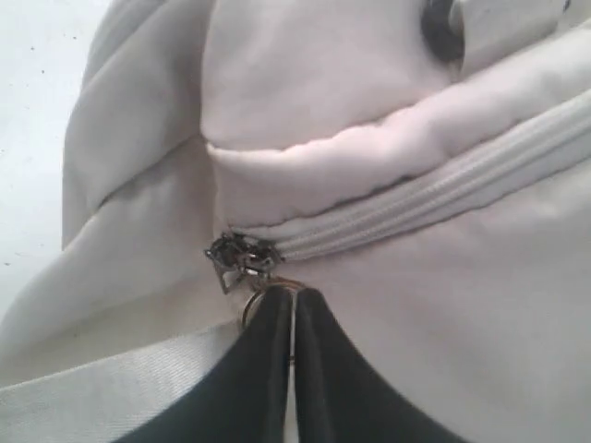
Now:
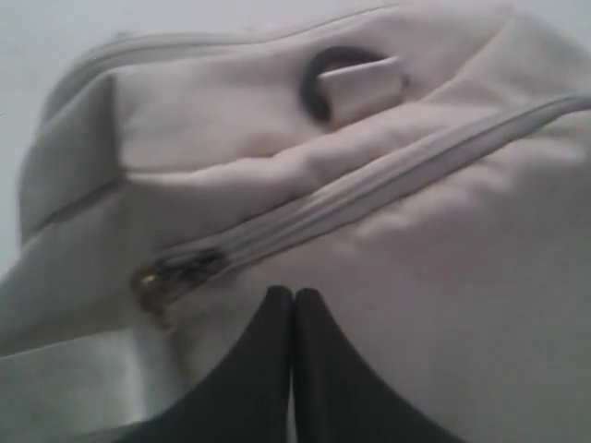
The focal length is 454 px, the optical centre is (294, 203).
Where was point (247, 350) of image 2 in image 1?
on the gripper
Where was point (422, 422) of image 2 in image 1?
on the gripper
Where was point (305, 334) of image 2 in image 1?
on the gripper
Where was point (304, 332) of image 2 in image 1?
on the gripper
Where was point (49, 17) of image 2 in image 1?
out of view
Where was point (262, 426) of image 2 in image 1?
on the gripper
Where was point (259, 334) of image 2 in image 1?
on the gripper
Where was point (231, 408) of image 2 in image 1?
on the gripper
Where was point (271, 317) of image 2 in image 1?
on the gripper
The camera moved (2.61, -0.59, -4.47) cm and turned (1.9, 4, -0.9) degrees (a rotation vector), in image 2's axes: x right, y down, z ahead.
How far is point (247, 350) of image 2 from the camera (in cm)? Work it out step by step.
In image 1: it moves with the camera, so can't triangulate
Depth by eye: about 8.5 cm
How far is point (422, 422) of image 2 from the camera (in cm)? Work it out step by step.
In image 1: it moves with the camera, so can't triangulate
Depth by eye: about 6.5 cm
